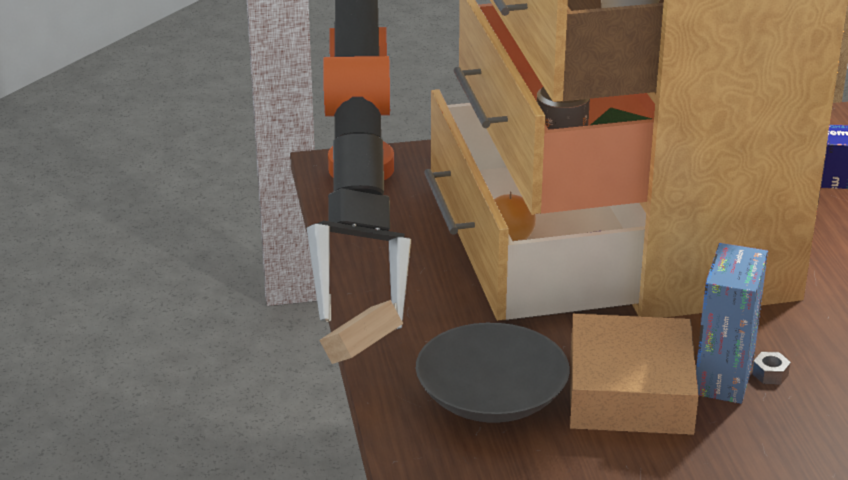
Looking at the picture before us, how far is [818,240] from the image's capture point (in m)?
2.265

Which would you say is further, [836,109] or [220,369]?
[220,369]

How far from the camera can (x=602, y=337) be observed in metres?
1.964

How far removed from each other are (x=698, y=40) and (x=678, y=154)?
0.497 feet

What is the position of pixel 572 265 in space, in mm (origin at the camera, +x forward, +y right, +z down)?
(2056, 189, 32)

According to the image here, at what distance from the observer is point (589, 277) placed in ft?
6.795

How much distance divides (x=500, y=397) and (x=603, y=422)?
0.434 ft

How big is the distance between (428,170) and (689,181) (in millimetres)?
412

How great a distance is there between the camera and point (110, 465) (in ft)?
10.494

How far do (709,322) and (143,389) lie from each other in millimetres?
1783

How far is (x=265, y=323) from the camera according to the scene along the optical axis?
11.867ft

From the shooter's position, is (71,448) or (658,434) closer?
(658,434)

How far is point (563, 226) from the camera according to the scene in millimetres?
2268

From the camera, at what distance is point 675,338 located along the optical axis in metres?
1.962

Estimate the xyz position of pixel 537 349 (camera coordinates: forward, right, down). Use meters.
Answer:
(1.990, 0.140, 0.135)

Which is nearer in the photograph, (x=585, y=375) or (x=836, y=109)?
(x=585, y=375)

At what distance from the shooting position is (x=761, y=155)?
2003 millimetres
